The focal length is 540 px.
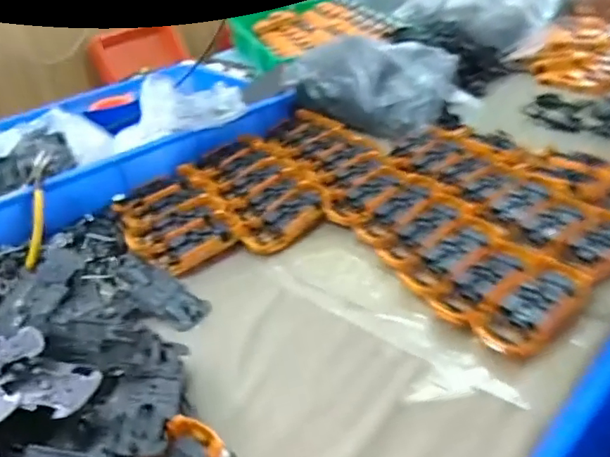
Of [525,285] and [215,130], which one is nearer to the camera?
[525,285]

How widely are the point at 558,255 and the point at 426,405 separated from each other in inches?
9.39

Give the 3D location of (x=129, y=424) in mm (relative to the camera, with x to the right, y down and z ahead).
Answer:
(-142, 159, 445)

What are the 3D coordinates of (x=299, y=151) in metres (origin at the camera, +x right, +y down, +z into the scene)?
(-0.009, -0.122, 0.857)

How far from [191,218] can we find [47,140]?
29.4cm

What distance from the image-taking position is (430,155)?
799 mm

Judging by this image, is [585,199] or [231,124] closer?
[585,199]

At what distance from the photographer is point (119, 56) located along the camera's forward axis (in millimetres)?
2470

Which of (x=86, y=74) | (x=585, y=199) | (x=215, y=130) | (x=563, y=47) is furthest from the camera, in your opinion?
(x=86, y=74)

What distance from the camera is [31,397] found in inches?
17.23

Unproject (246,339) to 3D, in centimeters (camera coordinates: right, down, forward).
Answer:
(-6.1, 11.7, 57.1)

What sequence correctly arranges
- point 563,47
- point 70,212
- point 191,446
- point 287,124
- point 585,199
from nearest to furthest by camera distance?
point 191,446 < point 585,199 < point 70,212 < point 287,124 < point 563,47

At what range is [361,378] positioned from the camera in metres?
0.505

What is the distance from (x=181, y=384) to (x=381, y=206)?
34.5 cm

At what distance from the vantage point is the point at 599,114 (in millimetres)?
915

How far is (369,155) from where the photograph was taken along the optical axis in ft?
2.611

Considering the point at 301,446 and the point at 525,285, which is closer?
the point at 301,446

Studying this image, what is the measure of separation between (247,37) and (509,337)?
111.0cm

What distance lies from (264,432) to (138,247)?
31.5 cm

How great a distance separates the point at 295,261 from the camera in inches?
26.18

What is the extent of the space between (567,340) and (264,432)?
29.0cm

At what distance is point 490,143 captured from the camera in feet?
2.656

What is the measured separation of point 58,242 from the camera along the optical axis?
0.709m
